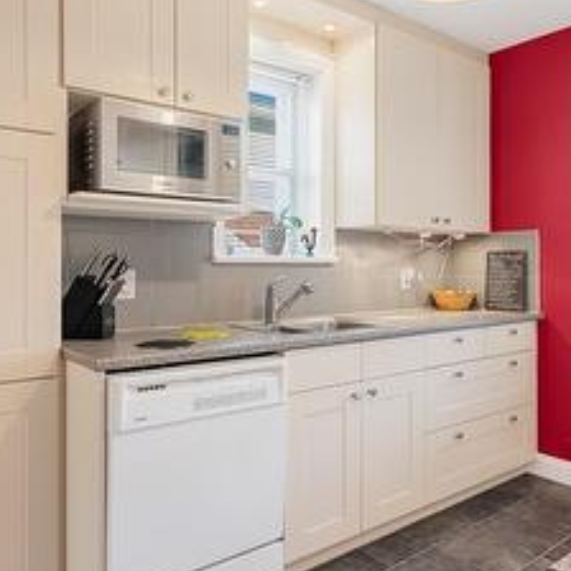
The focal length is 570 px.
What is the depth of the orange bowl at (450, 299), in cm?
350.5
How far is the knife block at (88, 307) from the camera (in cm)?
206.6
